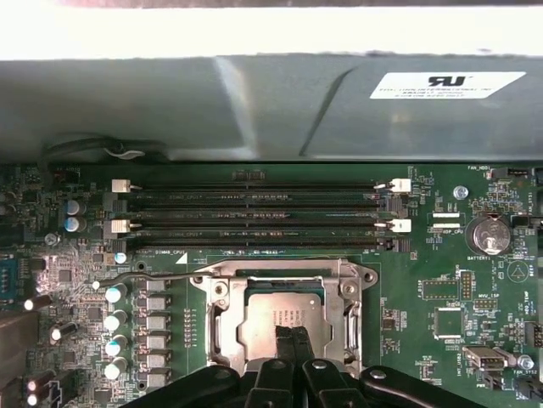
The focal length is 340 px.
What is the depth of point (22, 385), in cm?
18.0
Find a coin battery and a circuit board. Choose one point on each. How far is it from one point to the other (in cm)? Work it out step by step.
Coin battery: at (490, 231), depth ≈ 18.0 cm
Circuit board: at (424, 256), depth ≈ 18.6 cm
Offset across the image ≈ 3.7 cm
Depth offset = 18.6 − 18.0 = 0.6 cm
Distance = √(offset across the image² + depth offset²) = √(3.7² + 0.6²) = 3.7 cm
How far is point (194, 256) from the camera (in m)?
0.185
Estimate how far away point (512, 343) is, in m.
0.186
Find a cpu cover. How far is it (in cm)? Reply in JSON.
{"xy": [223, 325], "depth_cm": 17.8}
